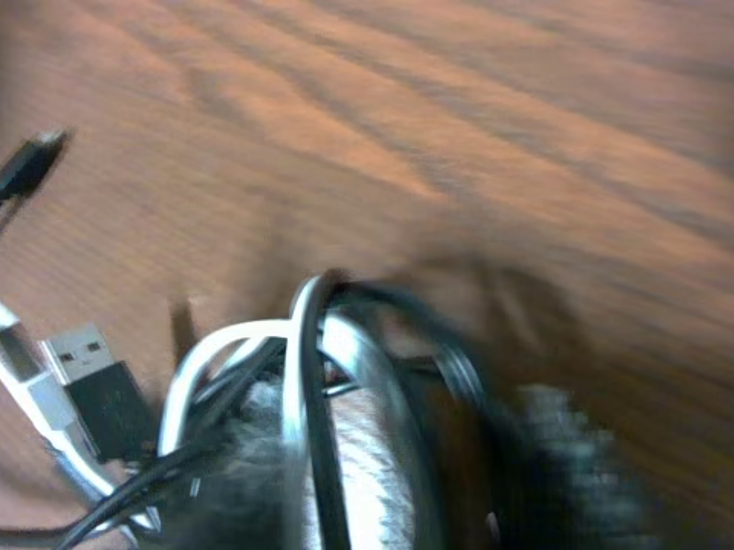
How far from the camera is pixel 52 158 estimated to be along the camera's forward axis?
18.4 centimetres

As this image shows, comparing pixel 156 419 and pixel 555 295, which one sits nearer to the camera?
pixel 555 295

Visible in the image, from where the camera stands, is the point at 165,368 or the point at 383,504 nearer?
the point at 383,504

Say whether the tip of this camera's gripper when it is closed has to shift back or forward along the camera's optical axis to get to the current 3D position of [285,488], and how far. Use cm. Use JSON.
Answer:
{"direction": "back", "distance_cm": 1.7}

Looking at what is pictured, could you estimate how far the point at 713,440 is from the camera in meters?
0.092

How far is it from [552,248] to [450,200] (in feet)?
0.092

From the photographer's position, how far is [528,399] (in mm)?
107

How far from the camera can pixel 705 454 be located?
92 mm

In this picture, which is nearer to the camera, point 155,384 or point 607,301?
point 607,301

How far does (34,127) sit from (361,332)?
0.165 meters

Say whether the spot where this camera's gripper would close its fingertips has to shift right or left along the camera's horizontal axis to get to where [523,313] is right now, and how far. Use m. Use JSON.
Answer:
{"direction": "right", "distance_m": 0.028}

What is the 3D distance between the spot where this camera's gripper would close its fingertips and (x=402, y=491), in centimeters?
1.5

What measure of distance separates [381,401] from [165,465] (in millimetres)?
49

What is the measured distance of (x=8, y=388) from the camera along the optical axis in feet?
0.538

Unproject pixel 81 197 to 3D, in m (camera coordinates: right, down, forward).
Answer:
(-0.095, -0.026, 0.174)

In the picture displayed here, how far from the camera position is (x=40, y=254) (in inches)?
6.85

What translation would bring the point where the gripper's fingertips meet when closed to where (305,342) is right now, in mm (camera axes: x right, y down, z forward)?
(-19, -21, 3)

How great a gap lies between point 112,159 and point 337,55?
0.084m

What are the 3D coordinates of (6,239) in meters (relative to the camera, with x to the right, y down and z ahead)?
(-0.125, -0.013, 0.182)

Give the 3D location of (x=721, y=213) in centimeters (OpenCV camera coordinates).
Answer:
(7.7, -1.3, 10.1)

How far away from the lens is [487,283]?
0.381 feet

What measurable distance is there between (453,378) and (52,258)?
0.141 metres

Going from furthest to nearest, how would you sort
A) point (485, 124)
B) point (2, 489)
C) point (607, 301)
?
point (2, 489) → point (485, 124) → point (607, 301)

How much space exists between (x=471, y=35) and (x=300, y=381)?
0.103 m

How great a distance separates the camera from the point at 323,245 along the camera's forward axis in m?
0.135

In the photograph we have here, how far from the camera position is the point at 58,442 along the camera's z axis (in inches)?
5.33

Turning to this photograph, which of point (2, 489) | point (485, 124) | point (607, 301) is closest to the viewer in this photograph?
point (607, 301)
